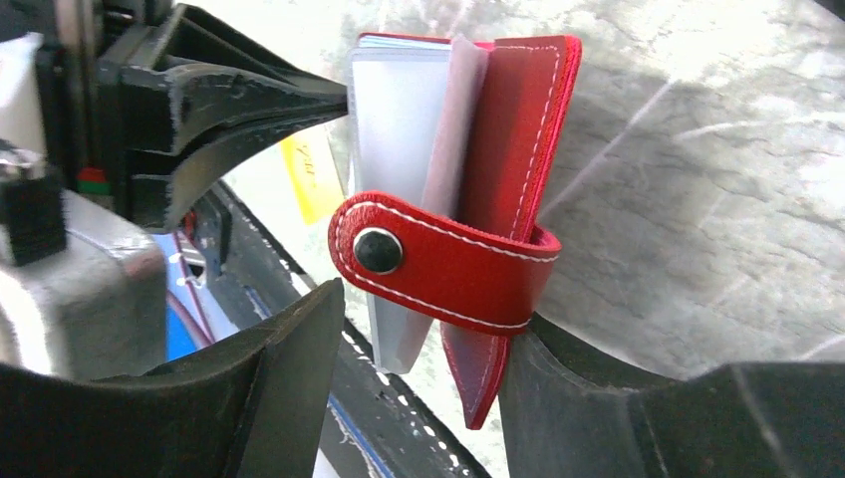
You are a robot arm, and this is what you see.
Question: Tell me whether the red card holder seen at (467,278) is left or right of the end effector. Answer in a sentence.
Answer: With the gripper as reference, the red card holder sits to the right.

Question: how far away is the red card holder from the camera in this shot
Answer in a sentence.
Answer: The red card holder has a depth from the camera of 90 millimetres.

